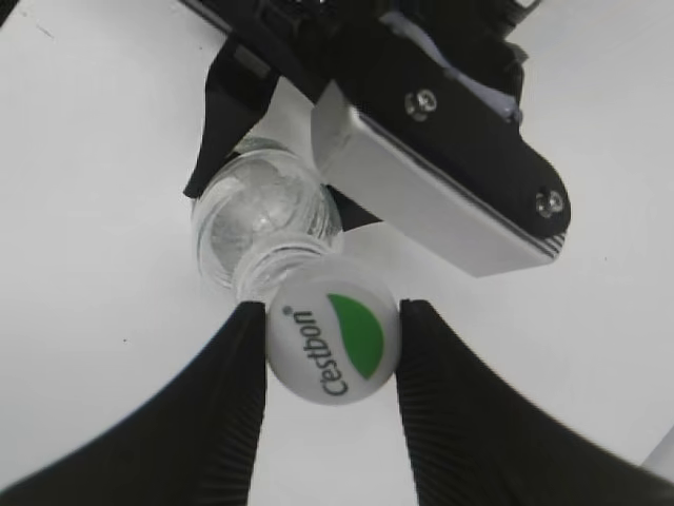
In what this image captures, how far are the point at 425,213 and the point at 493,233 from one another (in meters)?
0.018

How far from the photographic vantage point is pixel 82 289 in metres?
0.285

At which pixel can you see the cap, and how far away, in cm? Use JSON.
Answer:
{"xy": [334, 343], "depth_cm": 11.5}

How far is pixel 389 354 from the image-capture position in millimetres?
116

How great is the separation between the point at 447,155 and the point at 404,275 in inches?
8.83

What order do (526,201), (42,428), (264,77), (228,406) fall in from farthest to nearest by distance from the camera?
1. (42,428)
2. (264,77)
3. (526,201)
4. (228,406)

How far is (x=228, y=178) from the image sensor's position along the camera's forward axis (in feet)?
0.693

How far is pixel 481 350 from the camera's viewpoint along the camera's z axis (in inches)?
14.53

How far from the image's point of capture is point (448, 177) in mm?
121

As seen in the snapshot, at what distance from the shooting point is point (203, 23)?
0.272 metres

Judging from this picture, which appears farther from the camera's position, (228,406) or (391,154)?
(391,154)

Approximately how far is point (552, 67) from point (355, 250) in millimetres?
172

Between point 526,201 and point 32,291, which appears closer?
point 526,201

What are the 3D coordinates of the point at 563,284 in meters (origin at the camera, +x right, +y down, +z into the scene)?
(0.162, 0.036, 0.375)

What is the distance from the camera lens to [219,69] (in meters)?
0.186

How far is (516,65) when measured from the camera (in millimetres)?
159

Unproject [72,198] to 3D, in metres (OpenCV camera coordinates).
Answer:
(-0.140, -0.018, 0.273)

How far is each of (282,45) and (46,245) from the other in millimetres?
182
